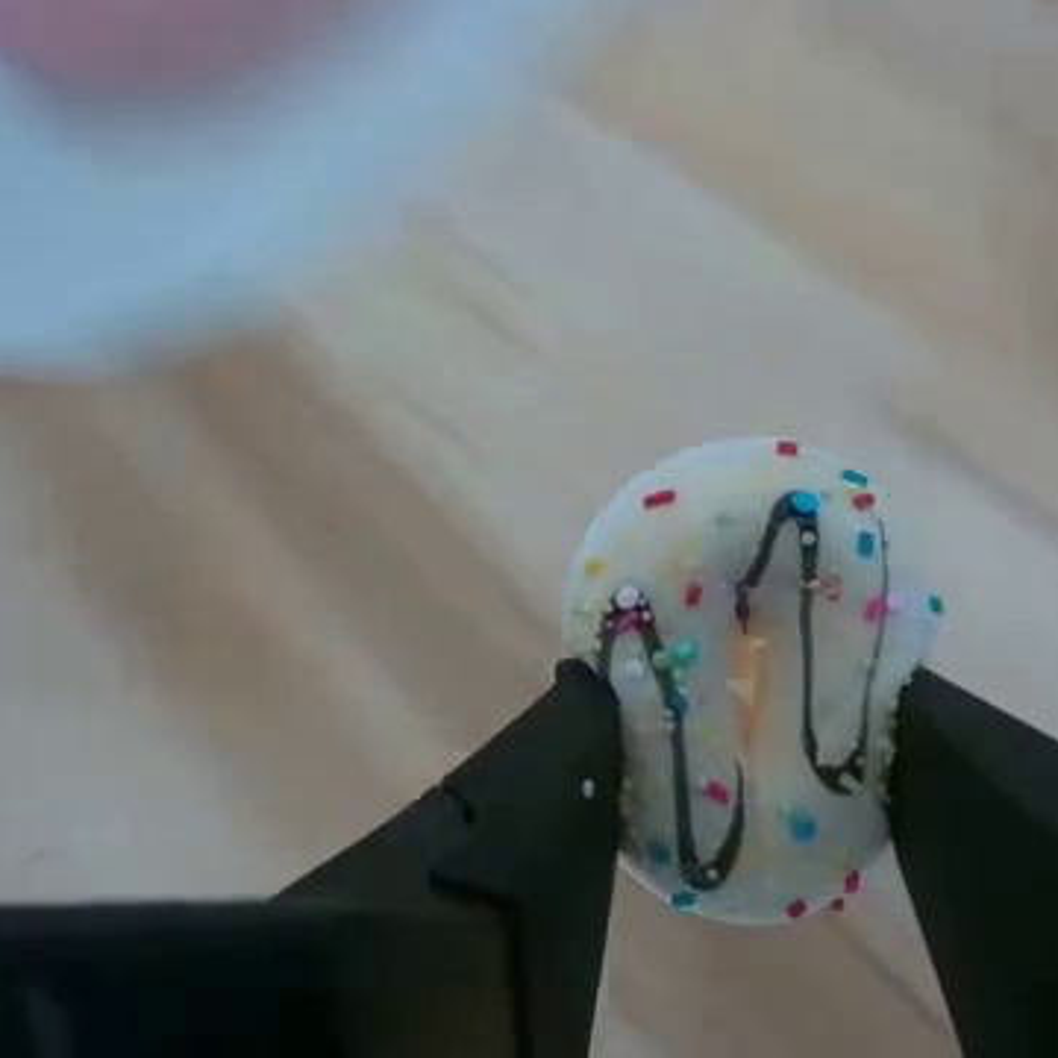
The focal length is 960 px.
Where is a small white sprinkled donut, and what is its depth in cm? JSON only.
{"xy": [750, 618], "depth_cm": 9.8}
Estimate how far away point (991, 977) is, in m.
0.078
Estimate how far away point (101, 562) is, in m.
0.230
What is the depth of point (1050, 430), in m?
0.174
